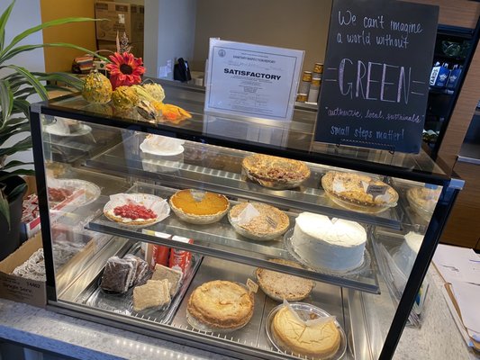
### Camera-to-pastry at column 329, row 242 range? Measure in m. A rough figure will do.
1.6 m

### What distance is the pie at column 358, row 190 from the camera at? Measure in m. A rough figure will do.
1.5 m

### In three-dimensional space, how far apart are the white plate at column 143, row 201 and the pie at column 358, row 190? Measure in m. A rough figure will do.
0.8 m

